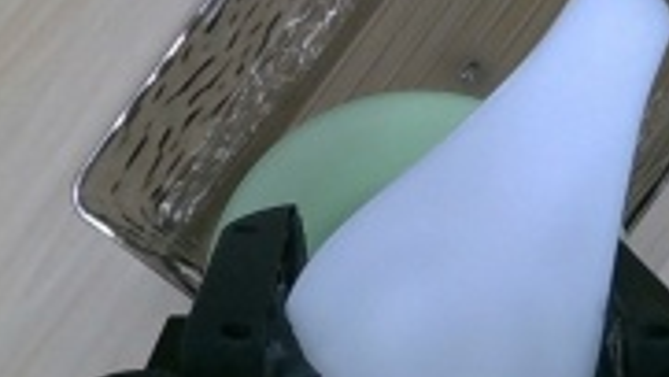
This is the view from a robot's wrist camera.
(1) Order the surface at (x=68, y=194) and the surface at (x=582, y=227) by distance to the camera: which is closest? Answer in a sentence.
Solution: Of the surface at (x=582, y=227) and the surface at (x=68, y=194), the one nearer the lens is the surface at (x=582, y=227).
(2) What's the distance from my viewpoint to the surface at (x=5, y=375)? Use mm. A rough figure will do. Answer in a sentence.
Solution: The surface at (x=5, y=375) is at a depth of 344 millimeters.
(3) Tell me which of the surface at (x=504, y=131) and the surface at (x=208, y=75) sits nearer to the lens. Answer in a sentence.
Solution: Between the surface at (x=208, y=75) and the surface at (x=504, y=131), the nearer to the camera turns out to be the surface at (x=504, y=131).
